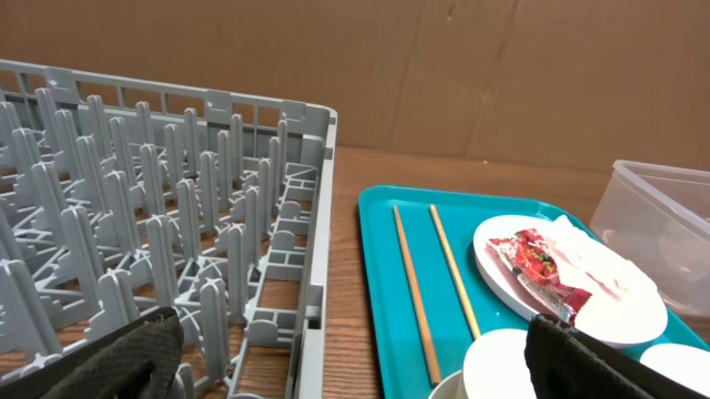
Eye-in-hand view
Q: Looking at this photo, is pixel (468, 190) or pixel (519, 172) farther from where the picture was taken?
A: Pixel (519, 172)
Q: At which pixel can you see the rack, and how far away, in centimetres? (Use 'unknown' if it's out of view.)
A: (166, 222), 24 cm
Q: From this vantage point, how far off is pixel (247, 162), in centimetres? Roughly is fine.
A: 48 cm
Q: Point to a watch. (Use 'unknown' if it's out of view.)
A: unknown
